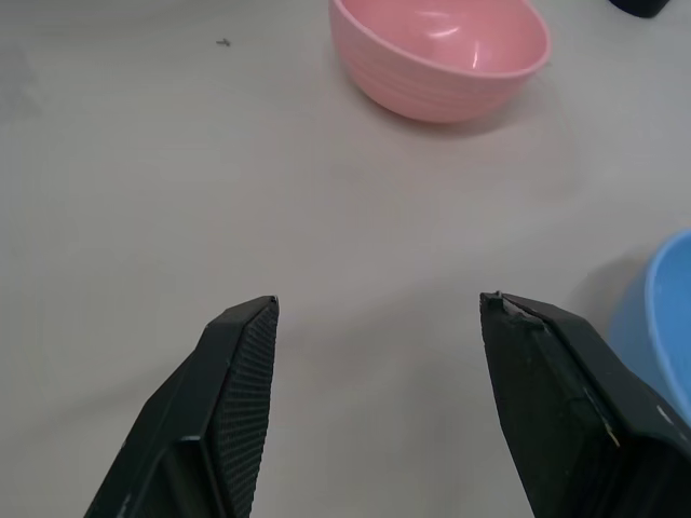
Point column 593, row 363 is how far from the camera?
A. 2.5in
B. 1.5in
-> A.
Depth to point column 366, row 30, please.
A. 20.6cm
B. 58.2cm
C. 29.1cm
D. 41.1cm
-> A.
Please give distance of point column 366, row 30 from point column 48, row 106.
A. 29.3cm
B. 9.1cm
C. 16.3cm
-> C.
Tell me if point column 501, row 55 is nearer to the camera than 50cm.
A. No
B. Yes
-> B.
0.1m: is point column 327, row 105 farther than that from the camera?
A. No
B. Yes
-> B.
